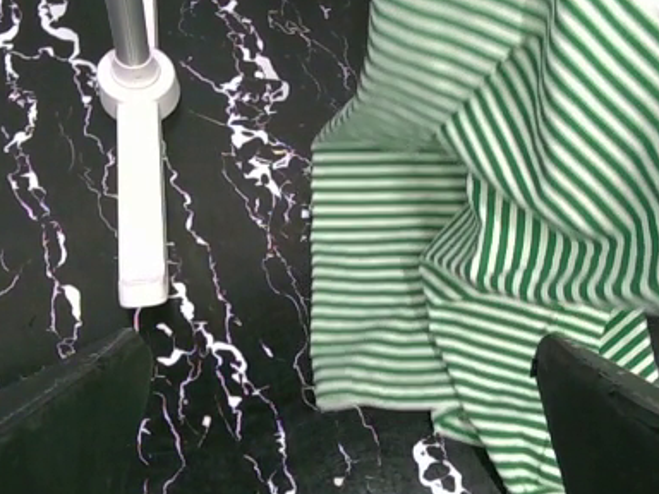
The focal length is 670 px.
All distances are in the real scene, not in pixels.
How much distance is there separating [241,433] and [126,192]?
180mm

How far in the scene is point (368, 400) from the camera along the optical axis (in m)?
0.429

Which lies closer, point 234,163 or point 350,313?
point 350,313

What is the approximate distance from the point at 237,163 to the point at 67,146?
0.125 m

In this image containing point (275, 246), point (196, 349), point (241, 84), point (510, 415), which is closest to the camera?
point (510, 415)

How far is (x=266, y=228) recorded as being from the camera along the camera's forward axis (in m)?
0.483

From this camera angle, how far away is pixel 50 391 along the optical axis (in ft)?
0.339

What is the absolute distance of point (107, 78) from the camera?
495 mm

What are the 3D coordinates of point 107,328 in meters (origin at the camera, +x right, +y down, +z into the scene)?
(-0.145, 0.053, 0.440)

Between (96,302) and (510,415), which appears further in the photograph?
(96,302)

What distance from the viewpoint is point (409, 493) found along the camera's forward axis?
0.408 meters

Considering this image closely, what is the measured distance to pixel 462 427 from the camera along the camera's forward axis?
42.4 cm

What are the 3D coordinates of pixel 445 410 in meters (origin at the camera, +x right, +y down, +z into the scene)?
(0.075, 0.105, 0.425)

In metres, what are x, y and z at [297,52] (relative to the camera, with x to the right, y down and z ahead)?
(-0.026, -0.162, 0.560)

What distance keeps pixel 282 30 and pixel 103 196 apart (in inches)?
8.23

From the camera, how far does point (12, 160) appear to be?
491mm

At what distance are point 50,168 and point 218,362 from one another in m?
0.192

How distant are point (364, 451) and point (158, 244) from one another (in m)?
0.190

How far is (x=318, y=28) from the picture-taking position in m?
0.574

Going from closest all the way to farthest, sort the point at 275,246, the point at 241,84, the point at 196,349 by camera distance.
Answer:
the point at 196,349, the point at 275,246, the point at 241,84

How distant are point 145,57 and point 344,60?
165 millimetres

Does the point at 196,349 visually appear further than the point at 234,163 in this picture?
No

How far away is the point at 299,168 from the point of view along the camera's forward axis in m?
0.507
